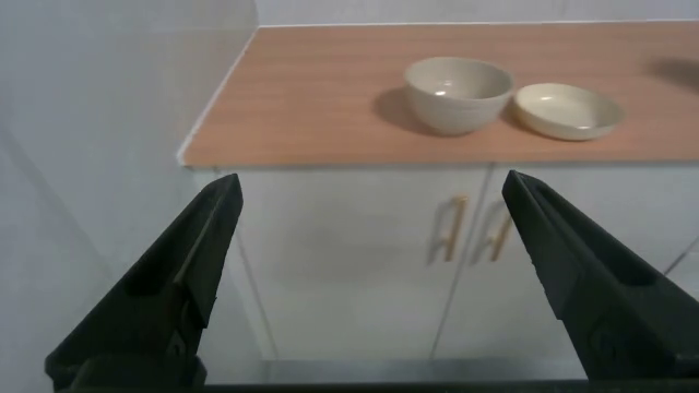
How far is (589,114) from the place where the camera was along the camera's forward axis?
0.541m

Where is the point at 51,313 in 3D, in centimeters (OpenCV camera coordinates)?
(-24.1, 9.1, 28.5)

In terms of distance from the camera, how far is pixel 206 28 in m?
0.560

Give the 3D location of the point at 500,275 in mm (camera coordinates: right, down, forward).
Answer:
(291, 139, 669)

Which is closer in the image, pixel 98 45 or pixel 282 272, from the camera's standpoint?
pixel 98 45

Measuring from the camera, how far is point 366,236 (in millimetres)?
604

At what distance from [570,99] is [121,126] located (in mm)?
628

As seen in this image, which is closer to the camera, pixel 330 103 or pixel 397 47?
pixel 330 103

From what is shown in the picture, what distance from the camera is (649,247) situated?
611 mm

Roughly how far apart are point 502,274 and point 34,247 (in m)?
0.673

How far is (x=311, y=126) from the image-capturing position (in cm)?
53.3

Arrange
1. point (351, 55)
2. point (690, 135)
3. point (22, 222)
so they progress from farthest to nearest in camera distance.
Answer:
1. point (351, 55)
2. point (690, 135)
3. point (22, 222)

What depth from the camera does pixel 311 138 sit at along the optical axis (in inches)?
20.19

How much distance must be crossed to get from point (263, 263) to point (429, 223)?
1.008 ft

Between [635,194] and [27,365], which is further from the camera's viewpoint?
[635,194]

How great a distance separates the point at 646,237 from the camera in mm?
595

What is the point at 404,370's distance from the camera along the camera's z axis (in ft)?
3.296

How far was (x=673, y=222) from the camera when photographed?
1.872ft

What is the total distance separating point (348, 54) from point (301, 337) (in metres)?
0.655

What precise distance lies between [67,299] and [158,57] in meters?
0.286

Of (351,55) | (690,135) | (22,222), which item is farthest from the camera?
(351,55)

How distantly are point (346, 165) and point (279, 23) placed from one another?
1.892 ft

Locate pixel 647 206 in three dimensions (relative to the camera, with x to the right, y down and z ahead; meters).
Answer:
(0.473, 0.007, 0.550)
